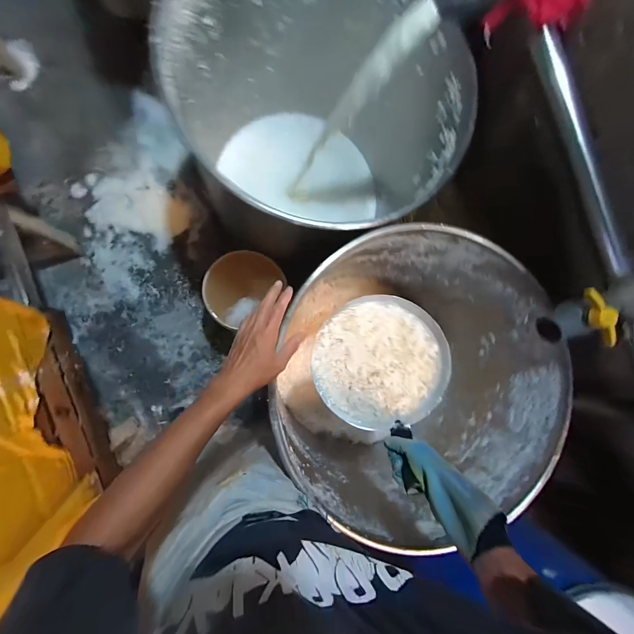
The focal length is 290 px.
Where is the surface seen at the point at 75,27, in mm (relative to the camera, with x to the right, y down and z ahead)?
(-1130, -1350, 1358)

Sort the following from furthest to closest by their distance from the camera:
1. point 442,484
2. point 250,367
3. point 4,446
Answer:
point 4,446, point 442,484, point 250,367

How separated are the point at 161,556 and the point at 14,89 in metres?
1.89

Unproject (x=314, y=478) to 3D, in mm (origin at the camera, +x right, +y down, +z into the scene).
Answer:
(-6, 447, 806)

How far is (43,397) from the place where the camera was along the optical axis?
691 millimetres

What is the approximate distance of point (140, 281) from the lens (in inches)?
52.60

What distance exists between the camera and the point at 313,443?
124.3 centimetres

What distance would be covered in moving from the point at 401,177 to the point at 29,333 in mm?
1332

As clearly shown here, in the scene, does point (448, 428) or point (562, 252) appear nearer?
point (562, 252)

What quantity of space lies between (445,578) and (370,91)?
1189mm

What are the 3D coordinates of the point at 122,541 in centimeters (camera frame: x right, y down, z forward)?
(-22.0, 25.4, 33.0)

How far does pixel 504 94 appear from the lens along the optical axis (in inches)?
33.15

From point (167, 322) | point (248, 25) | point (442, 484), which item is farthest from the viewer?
point (167, 322)

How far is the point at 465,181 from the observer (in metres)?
1.10

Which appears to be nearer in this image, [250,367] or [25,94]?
[250,367]

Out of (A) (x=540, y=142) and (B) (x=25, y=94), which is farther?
(B) (x=25, y=94)

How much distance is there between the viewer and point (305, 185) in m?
1.37

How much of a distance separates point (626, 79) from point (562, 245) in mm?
364

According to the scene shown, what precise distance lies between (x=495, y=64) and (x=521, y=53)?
9.6 centimetres

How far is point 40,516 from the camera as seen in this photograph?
57.7 cm

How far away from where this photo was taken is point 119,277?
1.31 metres

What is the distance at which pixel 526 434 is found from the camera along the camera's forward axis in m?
0.86

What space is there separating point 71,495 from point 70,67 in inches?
74.53
